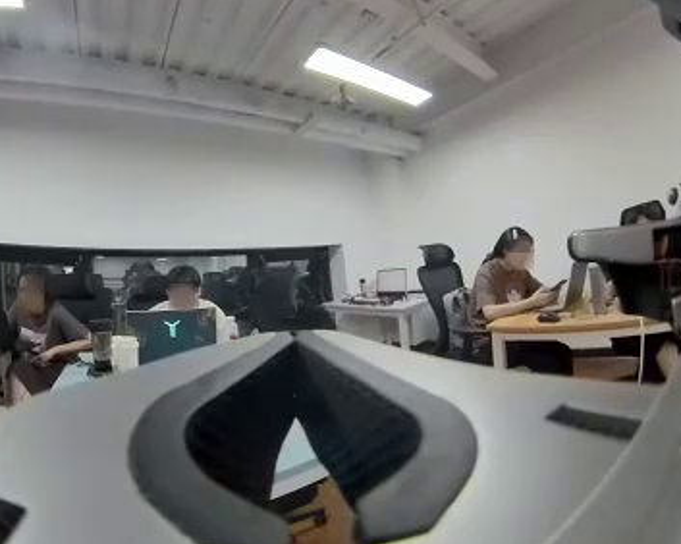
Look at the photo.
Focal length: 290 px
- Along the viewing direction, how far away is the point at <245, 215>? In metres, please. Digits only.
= 2.431
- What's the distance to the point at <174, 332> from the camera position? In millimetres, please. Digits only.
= 1006
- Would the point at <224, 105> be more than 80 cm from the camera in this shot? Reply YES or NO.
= YES
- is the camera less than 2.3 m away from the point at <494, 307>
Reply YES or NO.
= YES
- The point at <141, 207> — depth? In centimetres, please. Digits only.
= 185.7
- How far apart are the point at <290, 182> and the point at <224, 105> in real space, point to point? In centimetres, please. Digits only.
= 106.2
